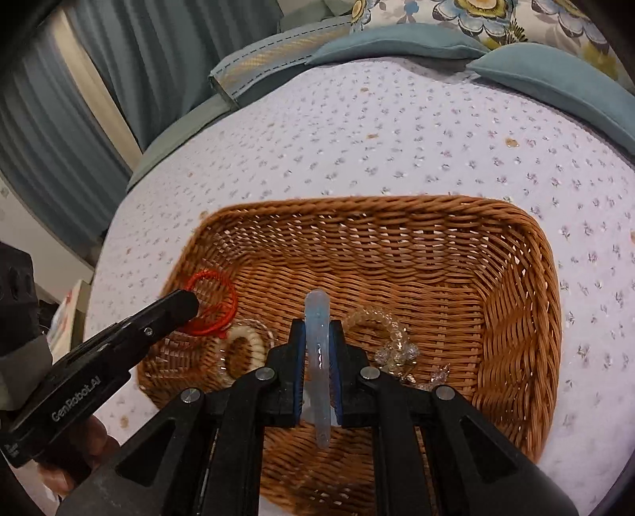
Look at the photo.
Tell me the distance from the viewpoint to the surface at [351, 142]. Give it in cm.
32.6 centimeters
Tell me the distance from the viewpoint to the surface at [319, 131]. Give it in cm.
37.9 centimeters
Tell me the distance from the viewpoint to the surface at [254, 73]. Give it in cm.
70.6 centimeters
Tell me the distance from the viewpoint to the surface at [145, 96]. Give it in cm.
121.4 centimeters
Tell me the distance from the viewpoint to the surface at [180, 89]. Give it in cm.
138.4 centimeters
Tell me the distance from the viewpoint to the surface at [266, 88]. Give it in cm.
75.1 centimeters
